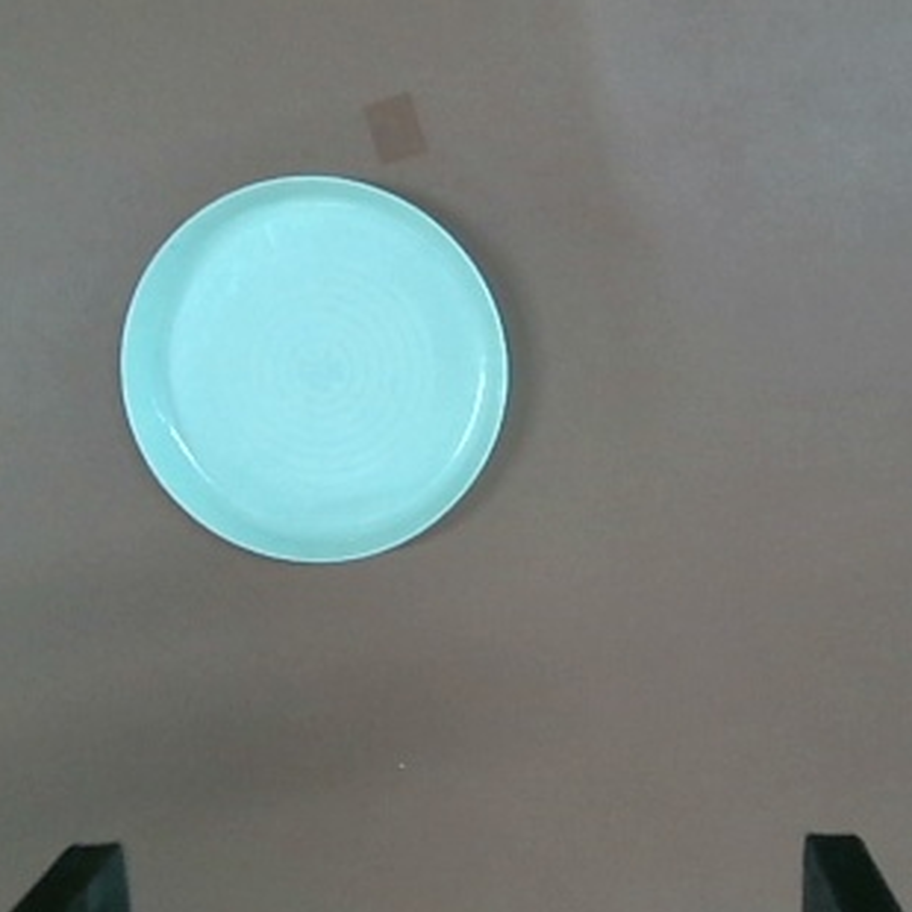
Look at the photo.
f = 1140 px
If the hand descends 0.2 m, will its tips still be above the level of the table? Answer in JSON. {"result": true}
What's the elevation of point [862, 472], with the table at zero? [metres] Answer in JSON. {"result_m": 0.000}
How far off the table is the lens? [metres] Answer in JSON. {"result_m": 0.558}
